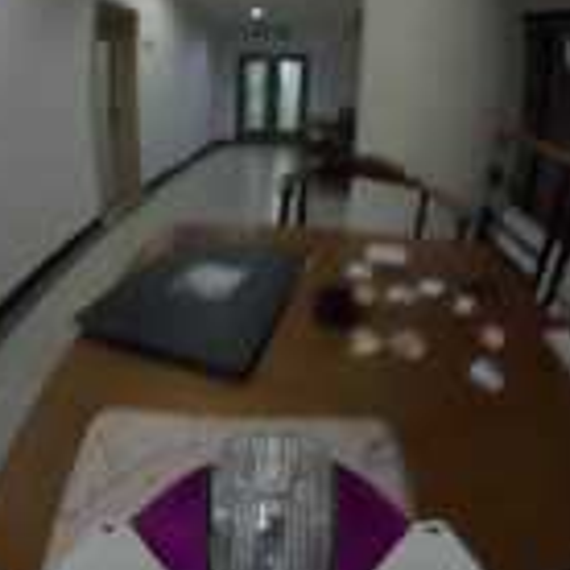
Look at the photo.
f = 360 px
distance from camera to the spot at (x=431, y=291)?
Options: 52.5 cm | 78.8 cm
52.5 cm
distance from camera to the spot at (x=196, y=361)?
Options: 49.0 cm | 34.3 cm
34.3 cm
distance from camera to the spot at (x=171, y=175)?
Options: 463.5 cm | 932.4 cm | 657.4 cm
463.5 cm
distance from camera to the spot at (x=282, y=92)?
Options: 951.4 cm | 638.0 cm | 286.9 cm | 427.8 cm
638.0 cm
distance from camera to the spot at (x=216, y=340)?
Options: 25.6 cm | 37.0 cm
37.0 cm
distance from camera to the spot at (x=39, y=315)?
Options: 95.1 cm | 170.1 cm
170.1 cm
